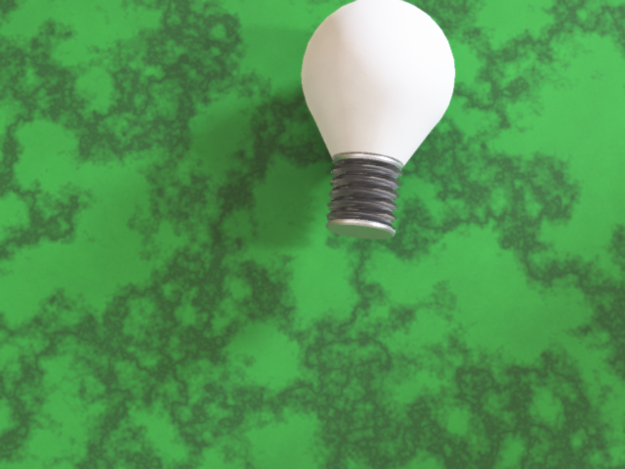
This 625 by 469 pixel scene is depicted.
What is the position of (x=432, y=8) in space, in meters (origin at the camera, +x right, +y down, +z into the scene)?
(0.048, -0.091, 0.418)

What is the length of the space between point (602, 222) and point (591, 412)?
73mm

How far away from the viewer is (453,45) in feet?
1.363

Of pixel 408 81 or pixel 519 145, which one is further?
pixel 519 145

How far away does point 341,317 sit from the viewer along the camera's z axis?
0.395m

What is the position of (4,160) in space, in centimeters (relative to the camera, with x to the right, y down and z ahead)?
(-12.0, -2.9, 40.7)

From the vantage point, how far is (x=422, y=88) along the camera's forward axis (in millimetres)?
361

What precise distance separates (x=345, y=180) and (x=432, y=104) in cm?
4.0

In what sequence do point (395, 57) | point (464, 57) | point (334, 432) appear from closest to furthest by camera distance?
point (395, 57)
point (334, 432)
point (464, 57)

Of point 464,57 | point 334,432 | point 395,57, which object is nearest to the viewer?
point 395,57

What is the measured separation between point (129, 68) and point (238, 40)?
1.76 inches

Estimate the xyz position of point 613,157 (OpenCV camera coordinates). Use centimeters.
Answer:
(11.7, -3.0, 40.7)

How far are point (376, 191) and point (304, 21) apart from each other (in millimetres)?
90

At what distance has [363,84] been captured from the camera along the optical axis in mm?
357

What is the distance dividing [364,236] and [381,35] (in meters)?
0.073

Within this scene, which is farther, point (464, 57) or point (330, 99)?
point (464, 57)

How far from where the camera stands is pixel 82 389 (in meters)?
0.390

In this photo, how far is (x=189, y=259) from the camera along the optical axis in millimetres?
399

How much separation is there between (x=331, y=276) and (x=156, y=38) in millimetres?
118

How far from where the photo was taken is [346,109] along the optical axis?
14.28 inches

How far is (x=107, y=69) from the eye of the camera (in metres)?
0.414

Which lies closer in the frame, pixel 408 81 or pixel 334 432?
pixel 408 81

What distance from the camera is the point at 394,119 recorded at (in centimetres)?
36.2
